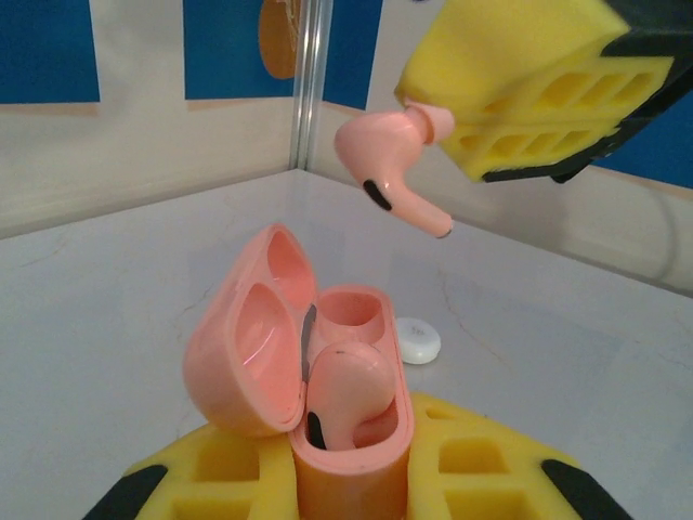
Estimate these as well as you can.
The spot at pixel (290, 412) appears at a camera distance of 67 millimeters.
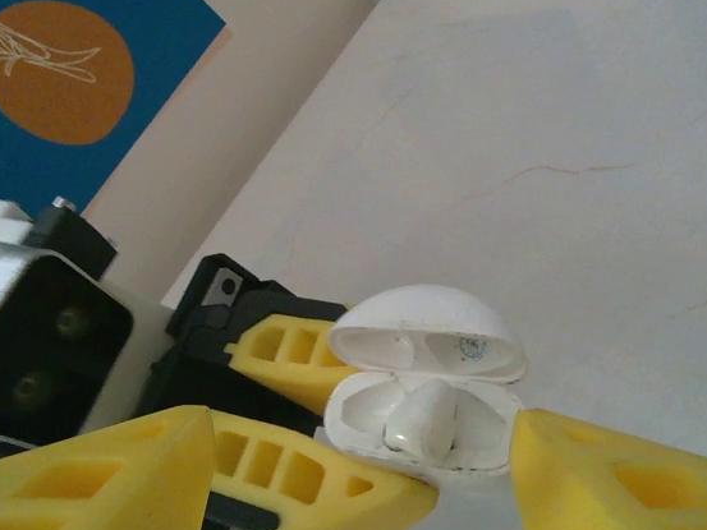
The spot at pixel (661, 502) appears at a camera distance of 70 millimeters.
